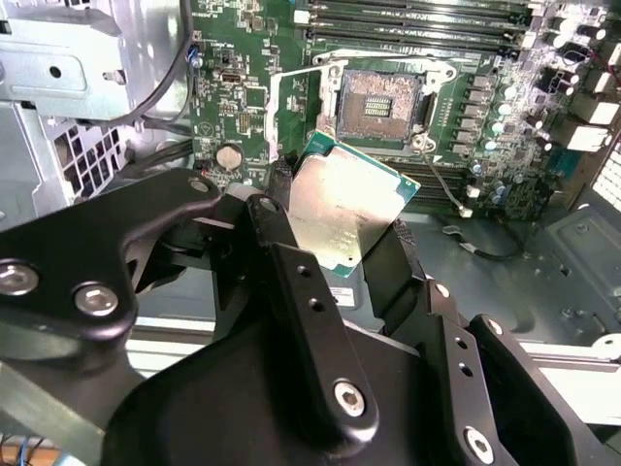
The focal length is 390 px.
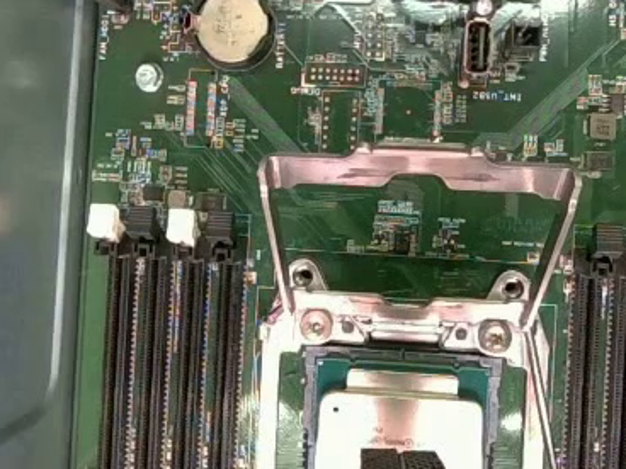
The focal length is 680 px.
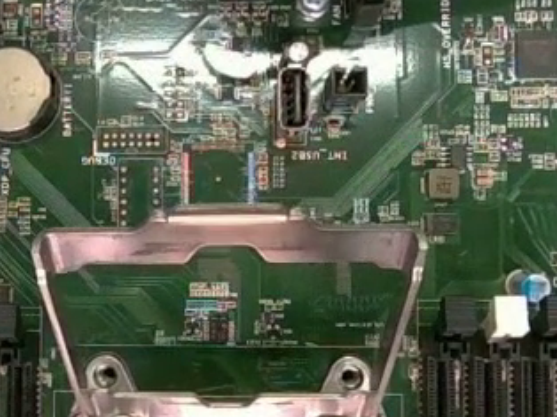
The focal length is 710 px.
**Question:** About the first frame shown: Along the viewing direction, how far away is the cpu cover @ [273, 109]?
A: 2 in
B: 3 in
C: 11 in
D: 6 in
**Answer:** C

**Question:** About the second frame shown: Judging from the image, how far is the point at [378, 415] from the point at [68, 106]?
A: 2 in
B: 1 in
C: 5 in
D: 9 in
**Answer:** C

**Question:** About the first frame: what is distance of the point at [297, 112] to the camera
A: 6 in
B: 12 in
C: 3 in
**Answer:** B

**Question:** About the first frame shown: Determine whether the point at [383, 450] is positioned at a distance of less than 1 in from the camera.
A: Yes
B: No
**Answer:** B

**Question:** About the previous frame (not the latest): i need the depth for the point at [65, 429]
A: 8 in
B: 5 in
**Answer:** A

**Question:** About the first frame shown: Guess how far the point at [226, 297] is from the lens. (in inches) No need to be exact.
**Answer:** 4 in

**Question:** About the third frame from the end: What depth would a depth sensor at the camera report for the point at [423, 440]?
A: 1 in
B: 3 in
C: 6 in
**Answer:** B

